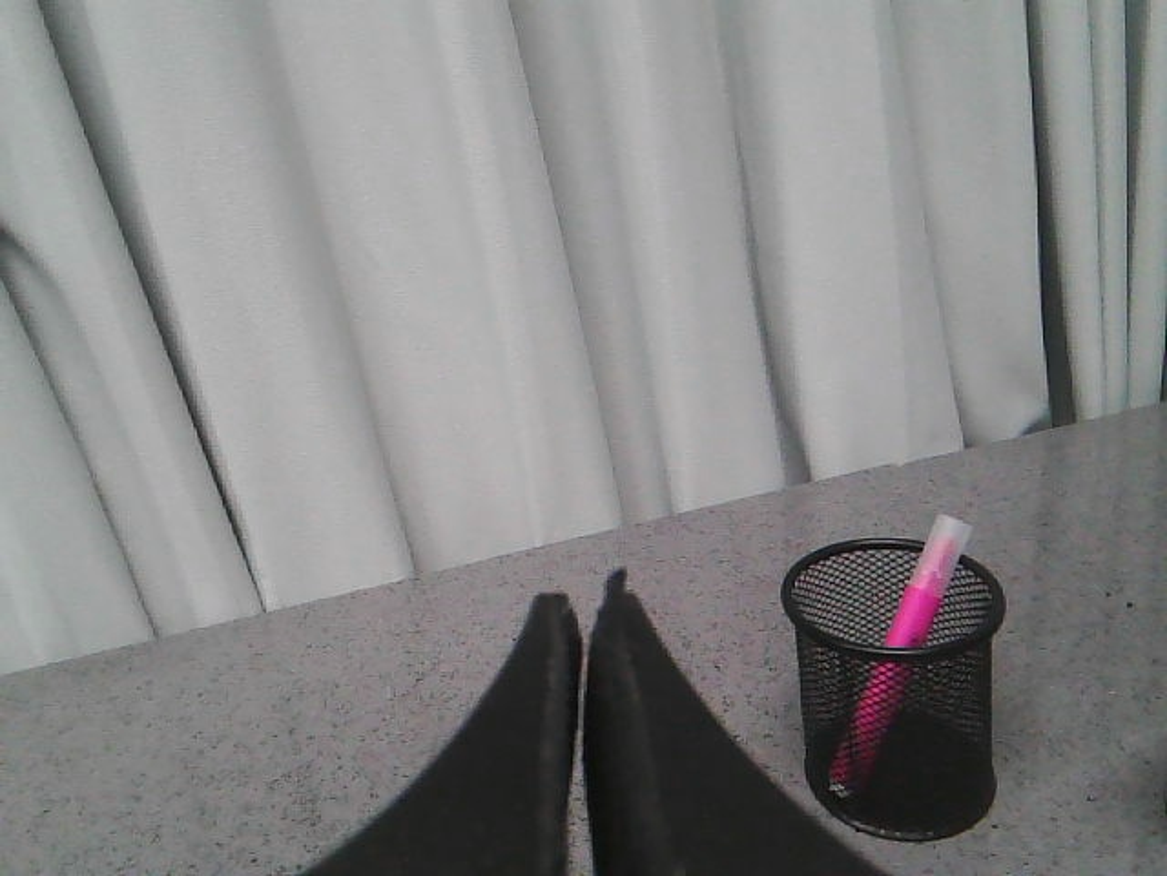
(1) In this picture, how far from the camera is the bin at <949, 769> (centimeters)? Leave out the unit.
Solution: 37.4
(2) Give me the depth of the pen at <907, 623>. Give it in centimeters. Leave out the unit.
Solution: 39.0
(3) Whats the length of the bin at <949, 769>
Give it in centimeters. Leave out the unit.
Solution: 12.6
